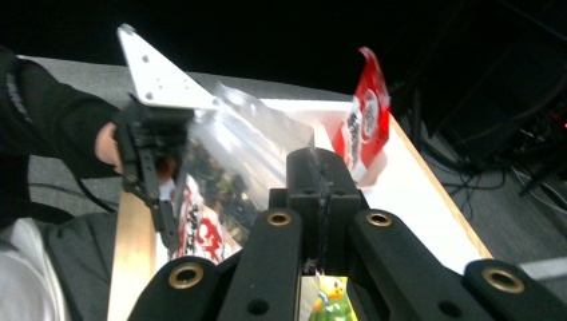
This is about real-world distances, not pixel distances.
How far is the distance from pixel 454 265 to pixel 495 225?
1252 millimetres

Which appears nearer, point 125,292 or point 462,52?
point 125,292

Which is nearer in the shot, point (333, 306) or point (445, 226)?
point (333, 306)

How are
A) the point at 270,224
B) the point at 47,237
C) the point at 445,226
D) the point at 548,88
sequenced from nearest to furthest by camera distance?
the point at 270,224 → the point at 47,237 → the point at 445,226 → the point at 548,88

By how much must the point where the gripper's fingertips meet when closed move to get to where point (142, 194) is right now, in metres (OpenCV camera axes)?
(-0.124, 0.022, 0.125)

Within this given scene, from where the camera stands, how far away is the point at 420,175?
57.6 cm

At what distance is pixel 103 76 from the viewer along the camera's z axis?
4.820 ft

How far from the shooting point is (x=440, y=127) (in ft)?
5.364

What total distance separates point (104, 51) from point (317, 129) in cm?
117.2

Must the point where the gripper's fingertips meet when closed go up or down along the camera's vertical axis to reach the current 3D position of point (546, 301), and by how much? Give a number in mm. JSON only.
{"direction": "down", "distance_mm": 18}

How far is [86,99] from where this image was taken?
0.326 metres

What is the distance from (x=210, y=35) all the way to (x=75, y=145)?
1082 millimetres

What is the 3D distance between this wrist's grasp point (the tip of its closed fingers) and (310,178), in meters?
0.025

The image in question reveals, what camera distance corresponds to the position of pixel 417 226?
0.488 metres

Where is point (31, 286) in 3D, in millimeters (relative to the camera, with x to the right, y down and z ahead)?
(-278, 140, 319)

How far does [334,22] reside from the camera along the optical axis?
1.296m

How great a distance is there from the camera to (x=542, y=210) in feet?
5.150

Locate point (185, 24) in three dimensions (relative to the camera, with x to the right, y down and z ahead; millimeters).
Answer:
(-406, -562, 1201)

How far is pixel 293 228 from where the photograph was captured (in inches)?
2.72

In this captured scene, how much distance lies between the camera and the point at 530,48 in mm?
1203

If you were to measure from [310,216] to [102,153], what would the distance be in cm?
30.7

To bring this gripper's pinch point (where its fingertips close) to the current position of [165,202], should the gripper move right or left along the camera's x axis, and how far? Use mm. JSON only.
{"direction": "left", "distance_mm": 105}

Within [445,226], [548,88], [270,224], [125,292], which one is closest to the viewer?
[270,224]

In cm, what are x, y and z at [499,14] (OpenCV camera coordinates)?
(88.0, -59.4, 117.3)

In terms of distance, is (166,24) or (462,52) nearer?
(166,24)

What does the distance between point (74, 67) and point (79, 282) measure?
1.511m

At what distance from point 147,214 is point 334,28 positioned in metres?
1.215
